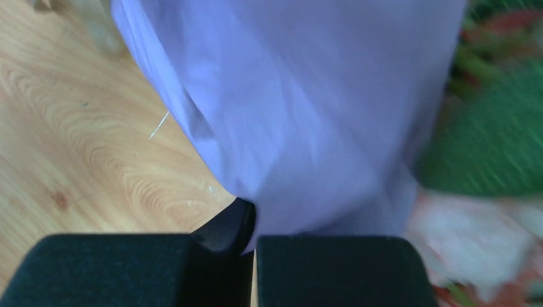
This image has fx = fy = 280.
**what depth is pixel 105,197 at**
Around 7.6 inches

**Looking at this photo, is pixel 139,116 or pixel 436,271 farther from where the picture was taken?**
Pixel 139,116

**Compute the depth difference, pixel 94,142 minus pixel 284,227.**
Around 4.1 inches

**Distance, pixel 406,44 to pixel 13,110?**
Around 11.0 inches

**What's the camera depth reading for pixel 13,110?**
Around 8.4 inches

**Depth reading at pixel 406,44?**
Around 5.4 inches

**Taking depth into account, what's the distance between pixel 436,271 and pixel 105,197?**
Around 8.3 inches

